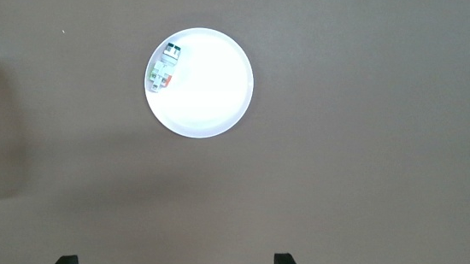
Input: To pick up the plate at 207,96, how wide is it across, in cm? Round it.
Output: Roughly 19 centimeters
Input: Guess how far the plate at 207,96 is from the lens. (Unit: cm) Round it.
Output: Roughly 58 centimeters
